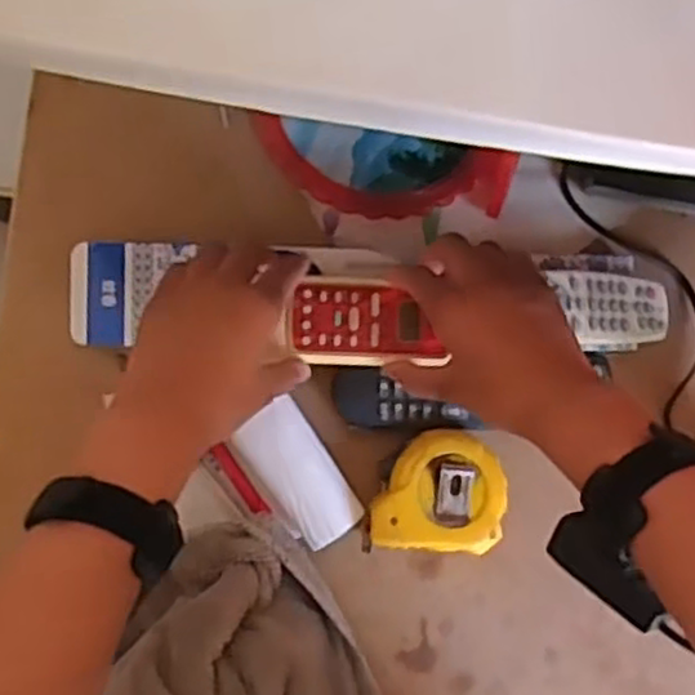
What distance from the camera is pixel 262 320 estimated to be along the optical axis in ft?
1.554

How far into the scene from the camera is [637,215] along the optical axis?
63.1 centimetres

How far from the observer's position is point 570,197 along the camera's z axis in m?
0.626

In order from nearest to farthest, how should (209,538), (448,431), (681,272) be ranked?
1. (209,538)
2. (448,431)
3. (681,272)

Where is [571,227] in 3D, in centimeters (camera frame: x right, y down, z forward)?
(15.9, -8.5, 62.4)

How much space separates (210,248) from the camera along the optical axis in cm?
51.5

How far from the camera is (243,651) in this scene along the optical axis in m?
0.476

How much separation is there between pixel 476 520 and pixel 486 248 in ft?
0.554

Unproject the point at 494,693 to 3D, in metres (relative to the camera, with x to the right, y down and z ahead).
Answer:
(0.097, 0.227, 0.569)

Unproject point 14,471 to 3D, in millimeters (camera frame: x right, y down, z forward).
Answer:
(-201, 75, 536)

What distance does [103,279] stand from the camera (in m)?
0.550

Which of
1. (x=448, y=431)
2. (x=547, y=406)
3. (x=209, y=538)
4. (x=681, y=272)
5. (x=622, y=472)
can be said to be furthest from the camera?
(x=681, y=272)

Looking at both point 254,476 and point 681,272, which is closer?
point 254,476

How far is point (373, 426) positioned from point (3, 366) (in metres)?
0.229

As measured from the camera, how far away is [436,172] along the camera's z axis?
615 millimetres

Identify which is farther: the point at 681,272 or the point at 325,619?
the point at 681,272

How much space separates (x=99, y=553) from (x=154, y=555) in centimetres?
2.7

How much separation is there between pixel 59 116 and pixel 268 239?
0.147 meters

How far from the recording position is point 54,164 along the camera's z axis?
55.3cm

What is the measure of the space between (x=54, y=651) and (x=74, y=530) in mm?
56

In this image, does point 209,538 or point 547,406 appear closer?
point 547,406

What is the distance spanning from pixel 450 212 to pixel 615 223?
12.3 cm

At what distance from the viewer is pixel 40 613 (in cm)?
35.6
